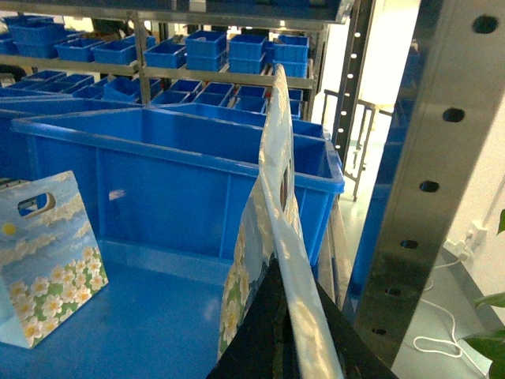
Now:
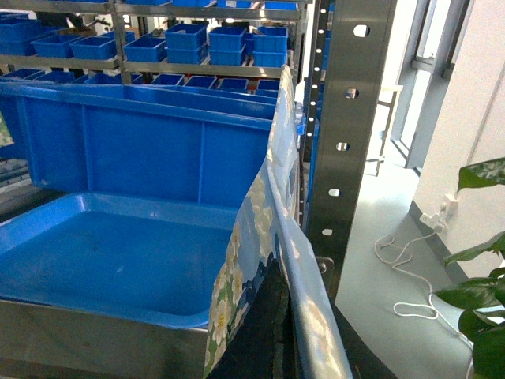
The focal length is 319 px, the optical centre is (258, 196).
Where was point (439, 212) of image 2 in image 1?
[465, 239]
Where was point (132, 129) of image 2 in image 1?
[149, 175]
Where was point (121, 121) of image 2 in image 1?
[138, 166]
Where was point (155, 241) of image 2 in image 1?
[171, 307]
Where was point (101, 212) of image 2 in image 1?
[112, 262]
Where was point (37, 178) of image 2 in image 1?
hidden
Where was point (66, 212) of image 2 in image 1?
hidden
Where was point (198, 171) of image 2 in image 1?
[221, 225]
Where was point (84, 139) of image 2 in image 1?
[98, 183]
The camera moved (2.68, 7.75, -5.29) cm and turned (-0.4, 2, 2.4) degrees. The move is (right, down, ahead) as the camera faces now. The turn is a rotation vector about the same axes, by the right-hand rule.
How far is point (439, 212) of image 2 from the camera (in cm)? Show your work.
Same point in image 1: (465, 239)
Lens distortion: small
With the camera's turn undone = (465, 239) rotated by (0.4, -2, -2.4) degrees = (451, 228)
Disparity in y = 228 - 212 = 16 px
Pixels from centre = 228 - 196 = 32 px
Depth = (focal length · move down - pixels from centre · move ahead) / disparity = (319 · 7.75 - 32 · (-5.29)) / 16 = (2472.25 - (-169.28)) / 16 = 2641.53 / 16 = 165.1 cm
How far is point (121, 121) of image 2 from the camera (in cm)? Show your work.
Same point in image 1: (138, 166)
Lens distortion: small
With the camera's turn undone = (138, 166) rotated by (0.4, -2, -2.4) degrees = (124, 169)
Disparity in y = 169 - 121 = 48 px
Pixels from centre = 169 - 196 = -27 px
Depth = (focal length · move down - pixels from centre · move ahead) / disparity = (319 · 7.75 - (-27) · (-5.29)) / 48 = (2472.25 - 142.83) / 48 = 2329.42 / 48 = 48.5 cm
